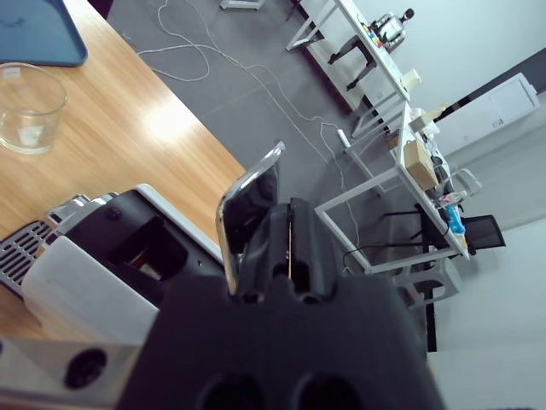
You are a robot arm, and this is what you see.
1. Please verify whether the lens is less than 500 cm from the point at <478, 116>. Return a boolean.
True
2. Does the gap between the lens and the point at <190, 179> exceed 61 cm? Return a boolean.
False
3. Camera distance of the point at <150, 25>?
172 cm.
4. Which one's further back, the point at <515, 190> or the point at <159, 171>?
The point at <515, 190>.
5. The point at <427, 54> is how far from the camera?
365 cm.
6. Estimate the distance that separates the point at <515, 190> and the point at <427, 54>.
226 cm.
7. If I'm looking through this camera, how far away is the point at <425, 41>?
358 cm.
